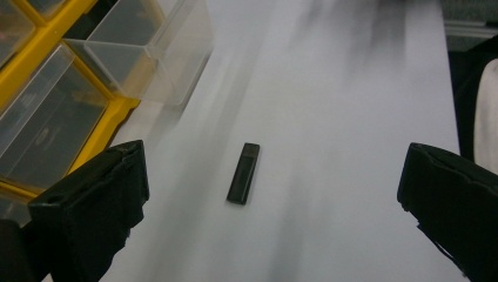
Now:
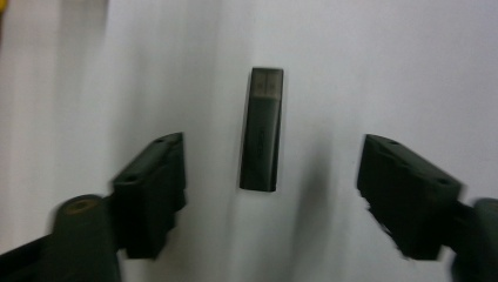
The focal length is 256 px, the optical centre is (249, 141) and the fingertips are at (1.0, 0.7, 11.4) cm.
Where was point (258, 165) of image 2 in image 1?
[238, 187]
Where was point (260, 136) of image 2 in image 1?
[242, 173]
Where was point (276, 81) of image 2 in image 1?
[255, 150]
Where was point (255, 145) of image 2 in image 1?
[239, 177]
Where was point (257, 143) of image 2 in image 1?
[240, 176]
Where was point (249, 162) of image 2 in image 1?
[234, 185]
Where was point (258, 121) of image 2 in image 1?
[243, 166]
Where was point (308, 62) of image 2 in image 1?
[273, 144]
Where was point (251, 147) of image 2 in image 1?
[237, 178]
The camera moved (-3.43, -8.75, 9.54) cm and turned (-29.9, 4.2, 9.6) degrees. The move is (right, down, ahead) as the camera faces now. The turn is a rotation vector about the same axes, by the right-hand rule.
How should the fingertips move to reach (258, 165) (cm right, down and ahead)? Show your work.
In image 1: (238, 187)
Lens distortion: small
Without the rotation = (238, 187) rotated by (29.9, -4.2, -9.6) degrees = (214, 53)
Disparity in y = 53 - 165 = -112 px
Pixels from centre = 53 - 141 = -88 px
Depth = (focal length × move down - pixels from centre × move ahead) / disparity = (256 × (-8.75) - (-88) × 9.54) / (-112) = (-2240 - (-839.52)) / (-112) = -1400.48 / (-112) = 12.5 cm
Right of the camera = (x - centre x) × depth / focal length = (258 - 249) × 12.5 / 256 = 0.4 cm
Down from the camera = (y - centre y) × depth / focal length = (165 - 141) × 12.5 / 256 = 1.2 cm
Offset = (right, down, depth) - fingertips = (0.4, 1.2, 12.5) - (1.0, 0.7, 11.4) = (-0.6, 0.5, 1.1) cm
Between the fingers? maybe
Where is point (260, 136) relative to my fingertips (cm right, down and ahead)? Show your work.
In image 1: (242, 173)
Lens distortion: small
Without the rotation = (242, 173) rotated by (29.9, -4.2, -9.6) degrees = (215, 37)
Disparity in y = 37 - 136 = -99 px
Pixels from centre = 37 - 141 = -104 px
Depth = (focal length × move down - pixels from centre × move ahead) / disparity = (256 × (-8.75) - (-104) × 9.54) / (-99) = (-2240 - (-992.16)) / (-99) = -1247.84 / (-99) = 12.6 cm
Right of the camera = (x - centre x) × depth / focal length = (260 - 249) × 12.6 / 256 = 0.5 cm
Down from the camera = (y - centre y) × depth / focal length = (136 - 141) × 12.6 / 256 = -0.2 cm
Offset = (right, down, depth) - fingertips = (0.5, -0.2, 12.6) - (1.0, 0.7, 11.4) = (-0.5, -0.9, 1.2) cm
Between the fingers? maybe
